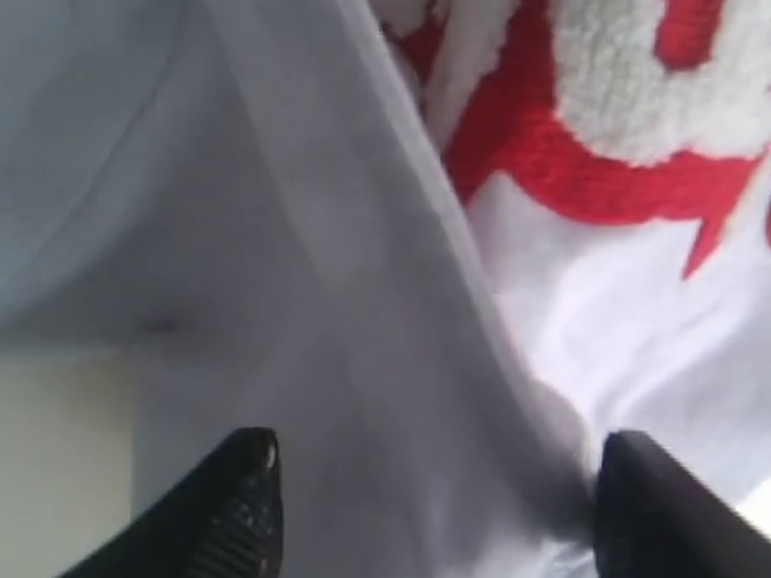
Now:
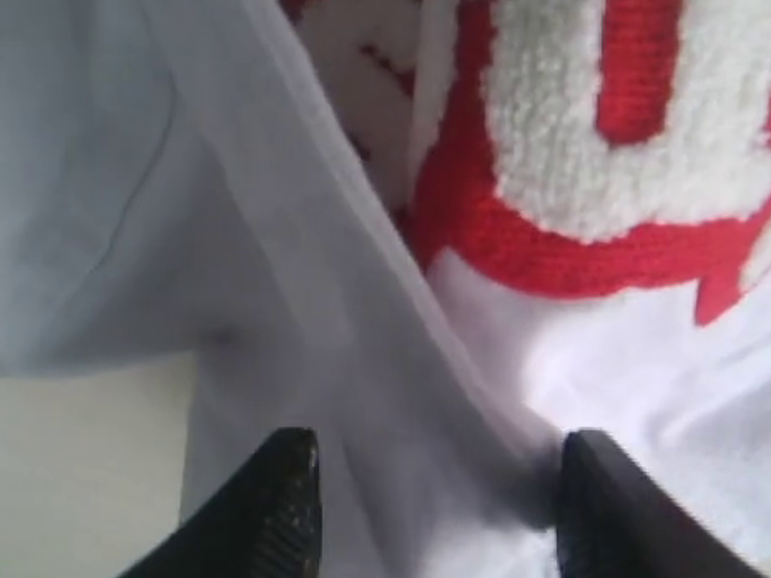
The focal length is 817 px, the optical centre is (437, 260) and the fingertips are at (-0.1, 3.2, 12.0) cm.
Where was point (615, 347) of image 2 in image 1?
[613, 297]
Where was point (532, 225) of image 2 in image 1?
[585, 148]
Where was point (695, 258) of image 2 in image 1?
[708, 195]
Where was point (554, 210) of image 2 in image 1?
[609, 132]
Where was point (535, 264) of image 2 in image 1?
[582, 189]
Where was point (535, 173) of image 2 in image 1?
[596, 95]
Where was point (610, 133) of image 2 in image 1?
[666, 59]
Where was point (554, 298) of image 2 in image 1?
[594, 224]
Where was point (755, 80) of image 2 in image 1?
out of view
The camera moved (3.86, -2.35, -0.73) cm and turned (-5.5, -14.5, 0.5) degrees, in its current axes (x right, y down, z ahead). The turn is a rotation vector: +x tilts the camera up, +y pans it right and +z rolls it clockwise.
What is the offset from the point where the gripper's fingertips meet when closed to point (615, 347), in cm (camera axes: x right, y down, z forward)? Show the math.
Match in image 1: (613, 297)
Lens distortion: small
Corrected for the turn = (613, 297) rotated by (5.5, 14.5, -0.5) degrees = (847, 215)
Parallax in x = 847 - 615 = 232 px
Pixels from centre = 847 - 437 = 410 px
Depth = (focal length * move right - pixels from centre * move ahead) / parallax = (817 * 3.86 - 410 * (-0.73)) / 232 = (3153.62 - (-299.3)) / 232 = 3452.92 / 232 = 14.9 cm
Right of the camera = (x - centre x) * depth / focal length = (615 - 437) * 14.9 / 817 = 3.2 cm
Down from the camera = (y - centre y) * depth / focal length = (347 - 260) * 14.9 / 817 = 1.6 cm
From the fingertips = (right, down, depth) - fingertips = (3.2, 1.6, 14.9) - (-0.1, 3.2, 12.0) = (3.3, -1.6, 2.9) cm
Is that point where the fingertips would close? no
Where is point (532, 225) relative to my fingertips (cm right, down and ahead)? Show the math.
Match in image 1: (585, 148)
Lens distortion: small
Corrected for the turn = (585, 148) rotated by (5.5, 14.5, -0.5) degrees = (818, 51)
Parallax in x = 818 - 532 = 286 px
Pixels from centre = 818 - 437 = 381 px
Depth = (focal length * move right - pixels from centre * move ahead) / parallax = (817 * 3.86 - 381 * (-0.73)) / 286 = (3153.62 - (-278.13)) / 286 = 3431.75 / 286 = 12.0 cm
Right of the camera = (x - centre x) * depth / focal length = (532 - 437) * 12.0 / 817 = 1.4 cm
Down from the camera = (y - centre y) * depth / focal length = (225 - 260) * 12.0 / 817 = -0.5 cm
From the fingertips = (right, down, depth) - fingertips = (1.4, -0.5, 12.0) - (-0.1, 3.2, 12.0) = (1.5, -3.7, 0.0) cm
Is that point where the fingertips would close? no
